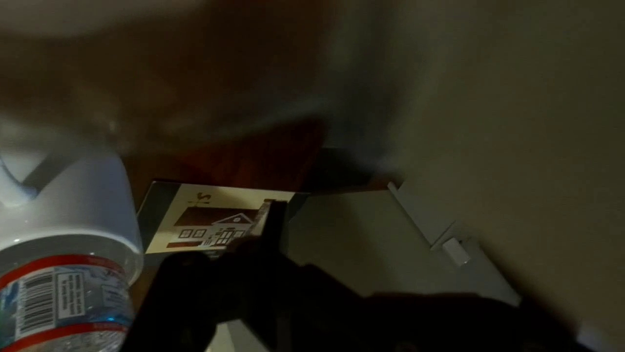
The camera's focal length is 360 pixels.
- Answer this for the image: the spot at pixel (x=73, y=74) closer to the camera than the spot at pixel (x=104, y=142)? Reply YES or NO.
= YES
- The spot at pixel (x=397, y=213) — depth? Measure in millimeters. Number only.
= 2467
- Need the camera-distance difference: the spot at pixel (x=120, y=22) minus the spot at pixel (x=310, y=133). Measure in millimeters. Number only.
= -138
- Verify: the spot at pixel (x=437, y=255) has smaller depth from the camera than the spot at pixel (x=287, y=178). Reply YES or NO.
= NO
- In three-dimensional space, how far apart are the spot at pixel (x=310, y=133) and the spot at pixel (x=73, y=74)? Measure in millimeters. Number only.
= 193
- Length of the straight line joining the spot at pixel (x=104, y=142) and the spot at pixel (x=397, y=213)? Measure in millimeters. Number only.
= 2339
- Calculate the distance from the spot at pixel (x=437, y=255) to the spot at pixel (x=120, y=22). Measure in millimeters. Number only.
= 2337
